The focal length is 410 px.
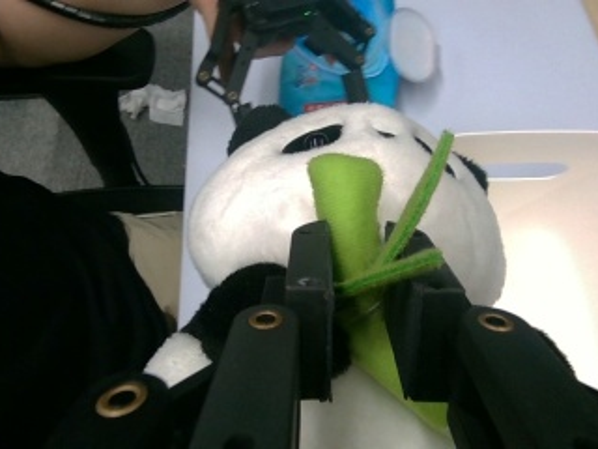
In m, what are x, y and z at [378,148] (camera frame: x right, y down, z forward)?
(0.028, -0.027, 0.143)

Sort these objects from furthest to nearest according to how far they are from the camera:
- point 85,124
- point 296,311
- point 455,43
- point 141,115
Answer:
point 141,115
point 85,124
point 455,43
point 296,311

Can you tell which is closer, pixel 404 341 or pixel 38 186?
pixel 404 341

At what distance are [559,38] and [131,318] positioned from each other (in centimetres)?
62.5

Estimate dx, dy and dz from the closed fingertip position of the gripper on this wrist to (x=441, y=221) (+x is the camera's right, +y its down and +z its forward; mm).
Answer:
(29, -7, 7)

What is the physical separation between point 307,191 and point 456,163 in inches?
2.41

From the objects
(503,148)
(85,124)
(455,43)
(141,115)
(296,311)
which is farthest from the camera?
(141,115)

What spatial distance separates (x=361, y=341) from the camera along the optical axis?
9.9 cm

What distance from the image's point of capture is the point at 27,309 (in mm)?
414

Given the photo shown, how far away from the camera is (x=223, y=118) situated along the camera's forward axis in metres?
0.465

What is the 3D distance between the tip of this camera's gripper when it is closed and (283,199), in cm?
2.8

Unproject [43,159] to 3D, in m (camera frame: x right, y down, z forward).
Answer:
(-0.774, -0.196, 1.261)

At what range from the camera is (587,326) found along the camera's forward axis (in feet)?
1.159

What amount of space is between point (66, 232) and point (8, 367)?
0.508ft

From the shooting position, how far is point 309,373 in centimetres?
7.7

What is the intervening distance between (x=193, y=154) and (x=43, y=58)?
175 mm

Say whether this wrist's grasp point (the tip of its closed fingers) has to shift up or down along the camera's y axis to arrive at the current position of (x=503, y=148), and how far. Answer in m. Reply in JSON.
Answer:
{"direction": "up", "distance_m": 0.062}

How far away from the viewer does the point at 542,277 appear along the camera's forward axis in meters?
0.375

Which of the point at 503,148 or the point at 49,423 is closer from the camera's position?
the point at 503,148

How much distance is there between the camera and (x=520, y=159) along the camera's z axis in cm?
30.4

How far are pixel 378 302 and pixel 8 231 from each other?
45.3 cm

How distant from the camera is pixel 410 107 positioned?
463 millimetres

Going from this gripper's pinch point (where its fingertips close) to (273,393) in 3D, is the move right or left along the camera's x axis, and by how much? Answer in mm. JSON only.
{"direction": "left", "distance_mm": 17}

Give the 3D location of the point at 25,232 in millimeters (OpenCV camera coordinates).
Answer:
(-288, 9, 438)

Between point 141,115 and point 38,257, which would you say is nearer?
point 38,257

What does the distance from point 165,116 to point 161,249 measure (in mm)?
890

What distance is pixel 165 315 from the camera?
0.504 meters
